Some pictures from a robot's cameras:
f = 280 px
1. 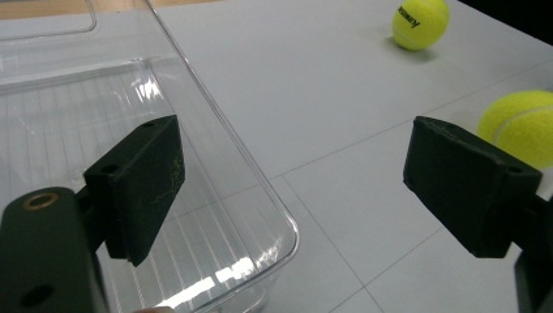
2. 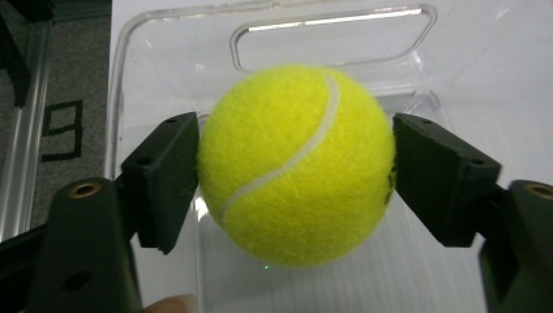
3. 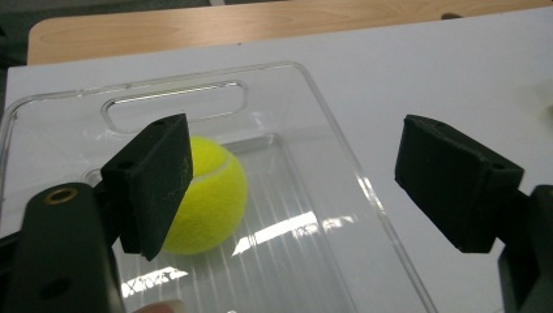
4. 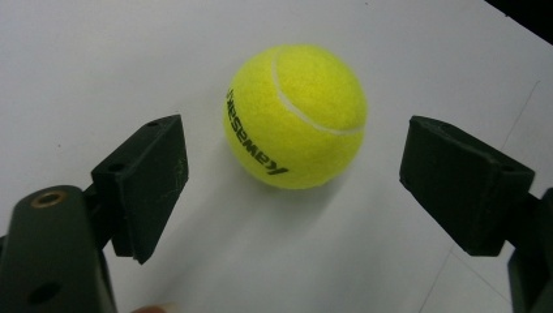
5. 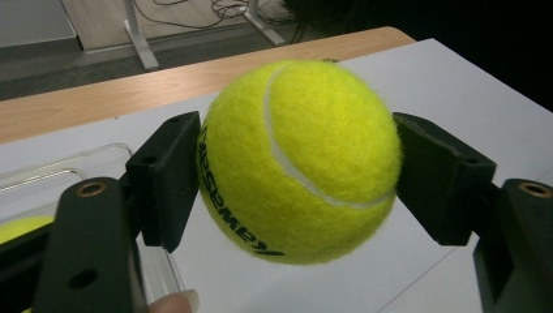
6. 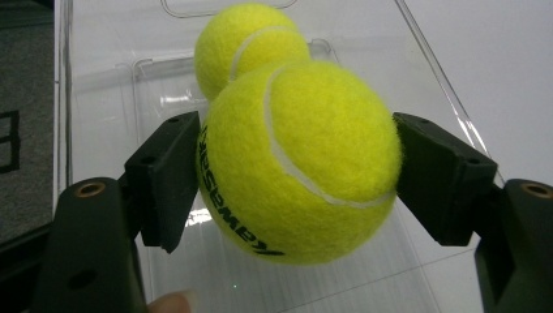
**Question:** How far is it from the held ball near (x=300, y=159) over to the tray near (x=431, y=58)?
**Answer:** Approximately 21.7 centimeters

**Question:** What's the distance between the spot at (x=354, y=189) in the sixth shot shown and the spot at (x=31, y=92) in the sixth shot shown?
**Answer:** Approximately 123.4 centimeters

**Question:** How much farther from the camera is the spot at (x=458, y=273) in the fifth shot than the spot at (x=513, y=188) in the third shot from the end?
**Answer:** 18.5 centimeters

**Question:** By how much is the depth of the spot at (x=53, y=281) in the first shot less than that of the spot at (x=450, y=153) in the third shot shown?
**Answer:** 3.4 centimeters

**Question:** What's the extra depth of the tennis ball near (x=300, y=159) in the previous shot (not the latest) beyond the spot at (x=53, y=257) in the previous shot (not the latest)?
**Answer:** Approximately 2.3 centimeters

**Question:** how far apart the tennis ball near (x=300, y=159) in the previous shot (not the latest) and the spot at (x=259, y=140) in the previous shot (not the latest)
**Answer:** Approximately 1.2 centimeters

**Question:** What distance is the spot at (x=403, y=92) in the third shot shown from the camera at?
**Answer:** Approximately 29.6 centimeters

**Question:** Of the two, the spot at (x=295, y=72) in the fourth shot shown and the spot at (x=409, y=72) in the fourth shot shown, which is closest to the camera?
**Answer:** The spot at (x=295, y=72) in the fourth shot shown

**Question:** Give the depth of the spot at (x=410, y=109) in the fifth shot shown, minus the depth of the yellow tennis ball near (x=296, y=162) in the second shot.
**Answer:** 32.6 centimeters

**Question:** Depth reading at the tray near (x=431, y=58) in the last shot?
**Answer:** Approximately 23.5 centimeters

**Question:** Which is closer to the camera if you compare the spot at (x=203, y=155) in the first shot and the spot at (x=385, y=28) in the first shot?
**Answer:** The spot at (x=203, y=155) in the first shot

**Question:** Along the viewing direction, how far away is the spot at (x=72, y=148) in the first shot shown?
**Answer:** Approximately 20.4 centimeters

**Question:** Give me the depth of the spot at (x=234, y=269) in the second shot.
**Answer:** Approximately 14.6 centimeters

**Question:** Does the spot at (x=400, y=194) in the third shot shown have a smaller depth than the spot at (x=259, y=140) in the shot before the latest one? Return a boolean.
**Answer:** False

